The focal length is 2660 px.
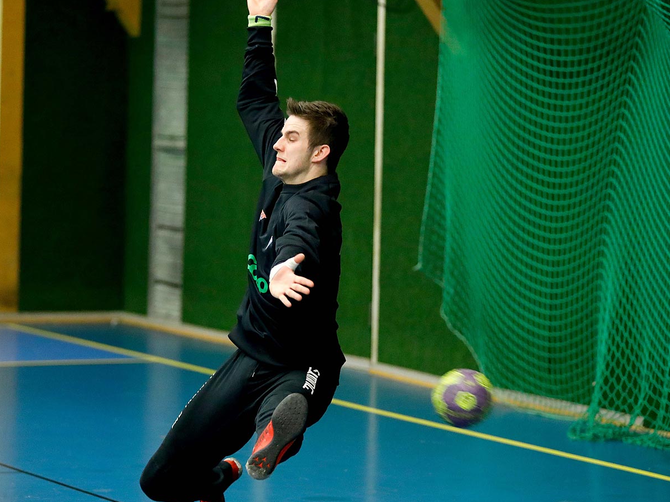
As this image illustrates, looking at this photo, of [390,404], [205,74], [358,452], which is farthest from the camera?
[205,74]

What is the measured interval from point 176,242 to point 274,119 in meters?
16.3

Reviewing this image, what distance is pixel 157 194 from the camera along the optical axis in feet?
99.4

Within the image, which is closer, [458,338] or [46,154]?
[458,338]

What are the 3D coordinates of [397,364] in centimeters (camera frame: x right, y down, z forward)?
(56, 104, 2422)

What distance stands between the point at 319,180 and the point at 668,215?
664 centimetres

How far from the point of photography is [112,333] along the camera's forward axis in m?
28.9

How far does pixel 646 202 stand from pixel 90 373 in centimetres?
633

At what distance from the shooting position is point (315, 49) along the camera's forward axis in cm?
2594

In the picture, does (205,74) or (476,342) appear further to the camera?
(205,74)

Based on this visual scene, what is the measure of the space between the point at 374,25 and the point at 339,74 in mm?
913

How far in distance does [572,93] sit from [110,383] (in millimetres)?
4833

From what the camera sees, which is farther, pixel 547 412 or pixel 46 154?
pixel 46 154

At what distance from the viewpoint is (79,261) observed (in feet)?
101

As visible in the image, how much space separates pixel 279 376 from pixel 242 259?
49.7 ft

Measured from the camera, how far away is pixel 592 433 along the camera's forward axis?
19.1m

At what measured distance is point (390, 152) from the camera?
24.1 m

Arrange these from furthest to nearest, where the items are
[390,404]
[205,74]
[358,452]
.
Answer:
[205,74], [390,404], [358,452]

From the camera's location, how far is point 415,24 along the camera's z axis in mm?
23495

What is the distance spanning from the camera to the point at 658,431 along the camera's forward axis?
18.9 metres

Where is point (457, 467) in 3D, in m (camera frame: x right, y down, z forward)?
(0.78, 1.39, 17.00)

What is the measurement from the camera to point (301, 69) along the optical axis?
26.3 metres

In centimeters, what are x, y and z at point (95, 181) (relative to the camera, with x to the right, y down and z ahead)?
(-279, -81, 3092)
